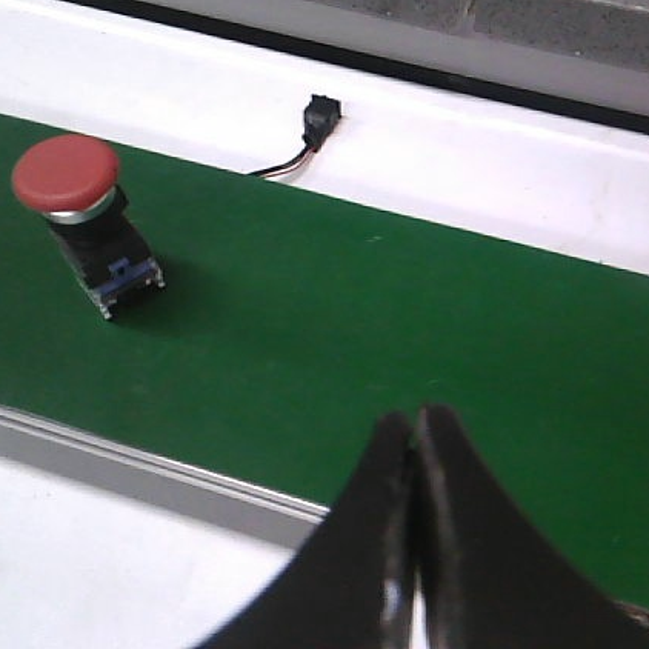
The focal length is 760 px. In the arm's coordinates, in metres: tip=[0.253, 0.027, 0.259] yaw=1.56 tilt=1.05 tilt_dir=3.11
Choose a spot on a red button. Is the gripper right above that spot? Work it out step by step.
Red button: at (66, 171)
Where the gripper would land: below the picture
Offset right in the picture ≈ -0.124 m
Offset up in the picture ≈ 0.151 m
Picture right, in the arm's axes = (cos(yaw), sin(yaw)) = (cos(1.56), sin(1.56)) = (0.011, 1.000)
Picture up, in the arm's axes = (-sin(yaw), cos(yaw)) = (-1.000, 0.011)
Move = offset right × picture right + offset up × picture up = -0.124 × (0.011, 1.000) + 0.151 × (-1.000, 0.011) = (-0.152, -0.122) m
New position = tip + move = (0.253, 0.027) + (-0.152, -0.122) = (0.101, -0.095) m
Length of the move = √((-0.152)² + (-0.122)²) = 0.195 m
Lined up (within 0.02 m)? 0.195 ≥ 0.02, so no
